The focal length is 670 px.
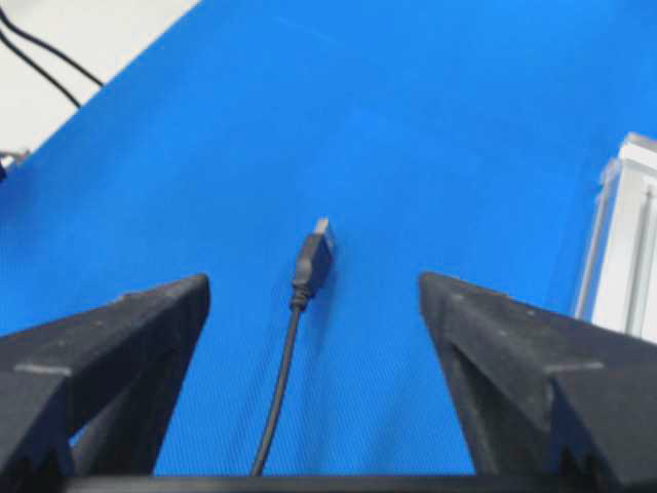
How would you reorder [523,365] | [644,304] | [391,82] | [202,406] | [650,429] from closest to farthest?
[650,429], [523,365], [202,406], [644,304], [391,82]

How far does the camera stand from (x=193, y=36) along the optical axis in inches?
14.09

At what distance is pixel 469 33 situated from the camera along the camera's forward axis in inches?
15.29

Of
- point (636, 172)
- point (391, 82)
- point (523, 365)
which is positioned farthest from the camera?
point (391, 82)

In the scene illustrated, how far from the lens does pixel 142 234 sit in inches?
10.90

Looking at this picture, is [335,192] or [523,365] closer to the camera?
[523,365]

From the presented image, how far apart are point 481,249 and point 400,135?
0.247 feet

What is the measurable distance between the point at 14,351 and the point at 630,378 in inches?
3.17

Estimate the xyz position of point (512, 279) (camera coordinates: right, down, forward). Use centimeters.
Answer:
(8.0, 1.0, 28.3)

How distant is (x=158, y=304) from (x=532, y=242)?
0.703 ft

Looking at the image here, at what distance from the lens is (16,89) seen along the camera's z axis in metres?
0.356

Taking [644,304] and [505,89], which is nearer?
[644,304]

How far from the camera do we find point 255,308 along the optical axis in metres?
0.264

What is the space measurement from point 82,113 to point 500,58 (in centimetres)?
22.7

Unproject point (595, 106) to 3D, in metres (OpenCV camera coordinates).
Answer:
(0.146, -0.081, 0.359)

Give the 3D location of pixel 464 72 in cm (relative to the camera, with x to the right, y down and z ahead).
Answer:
(7.7, -10.1, 36.6)

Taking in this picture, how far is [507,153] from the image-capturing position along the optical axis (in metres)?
0.330

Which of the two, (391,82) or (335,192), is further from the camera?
(391,82)

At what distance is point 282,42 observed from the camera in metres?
0.364

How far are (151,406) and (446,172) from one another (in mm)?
223

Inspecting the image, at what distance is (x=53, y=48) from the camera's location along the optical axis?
12.26 inches

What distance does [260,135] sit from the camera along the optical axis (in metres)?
0.320

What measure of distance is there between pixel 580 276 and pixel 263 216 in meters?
0.138
